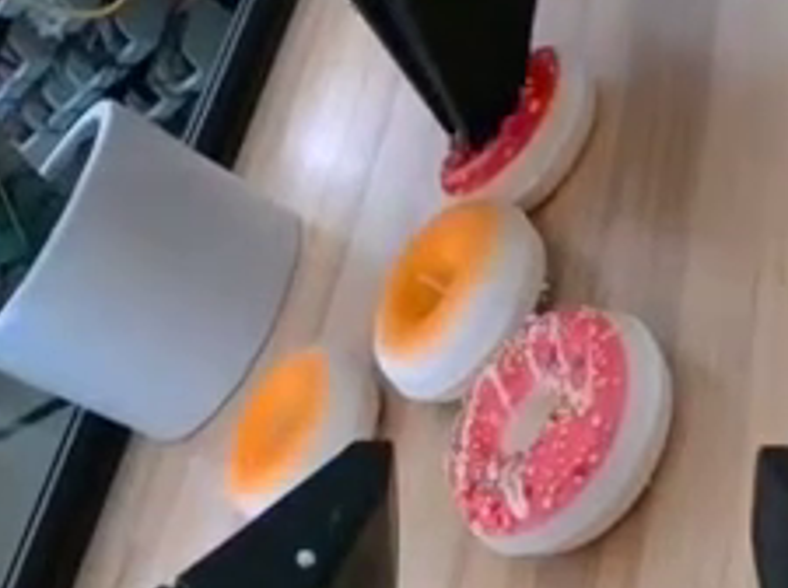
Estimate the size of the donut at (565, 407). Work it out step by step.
Real size ≈ 4.6 cm
Opposite edges: (501, 552), (618, 317)
Size in pixels = √((618 - 501)² + (552 - 317)²) = 263 px
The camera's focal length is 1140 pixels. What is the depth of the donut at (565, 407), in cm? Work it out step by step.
Depth = focal length · real size / size in pixels = 1140 · 4.6 / 263 = 19.9 cm
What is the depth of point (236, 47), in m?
0.52
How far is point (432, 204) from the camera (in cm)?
32.1
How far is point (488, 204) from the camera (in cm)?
25.6
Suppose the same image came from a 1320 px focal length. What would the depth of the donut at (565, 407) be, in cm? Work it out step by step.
Depth = focal length · real size / size in pixels = 1320 · 4.6 / 263 = 23.1 cm
